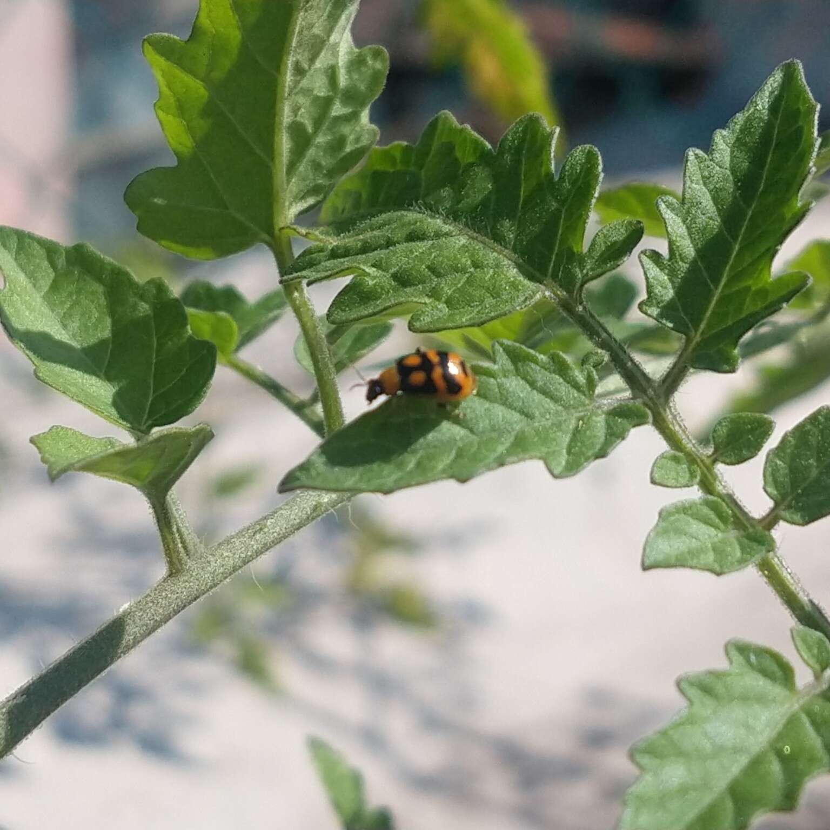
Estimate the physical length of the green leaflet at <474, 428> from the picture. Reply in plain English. A ruler laid along the green leaflet at <474, 428> would read about 1.9 centimetres.
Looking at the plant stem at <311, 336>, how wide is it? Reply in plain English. A grasp on the plant stem at <311, 336> requires a jaw opening of about 0.1 centimetres.
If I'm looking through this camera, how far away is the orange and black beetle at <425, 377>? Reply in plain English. From the viewpoint of this photo, the orange and black beetle at <425, 377> is 8.1 centimetres away.
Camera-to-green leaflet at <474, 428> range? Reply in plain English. From the lens, the green leaflet at <474, 428> is about 7.5 centimetres away.
